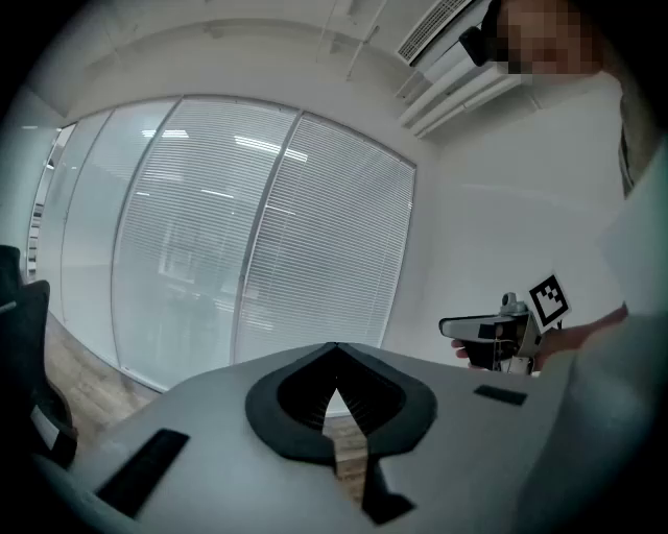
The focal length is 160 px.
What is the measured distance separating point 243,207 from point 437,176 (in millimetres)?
1711

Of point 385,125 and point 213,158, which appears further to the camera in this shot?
point 385,125

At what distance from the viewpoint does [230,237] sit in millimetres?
859

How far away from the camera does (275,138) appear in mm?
879

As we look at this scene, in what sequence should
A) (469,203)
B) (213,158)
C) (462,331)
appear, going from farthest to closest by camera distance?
(469,203), (213,158), (462,331)

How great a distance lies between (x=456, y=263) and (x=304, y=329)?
1.21m

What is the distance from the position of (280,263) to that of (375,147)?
1179 mm

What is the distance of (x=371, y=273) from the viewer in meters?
1.15

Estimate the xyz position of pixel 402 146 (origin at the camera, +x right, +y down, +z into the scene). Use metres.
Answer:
(0.606, -1.086, 1.153)

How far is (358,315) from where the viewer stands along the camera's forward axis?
1.15 m

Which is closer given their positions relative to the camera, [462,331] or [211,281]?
[462,331]

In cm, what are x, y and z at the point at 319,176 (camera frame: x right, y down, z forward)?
(-10.4, -62.2, 99.7)

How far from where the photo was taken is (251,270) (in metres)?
0.92

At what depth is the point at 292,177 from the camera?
94.8cm

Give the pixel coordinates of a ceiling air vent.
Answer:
(436, 27)

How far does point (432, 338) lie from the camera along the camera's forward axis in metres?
1.04

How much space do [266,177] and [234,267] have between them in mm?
608

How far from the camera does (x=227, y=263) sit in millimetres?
862
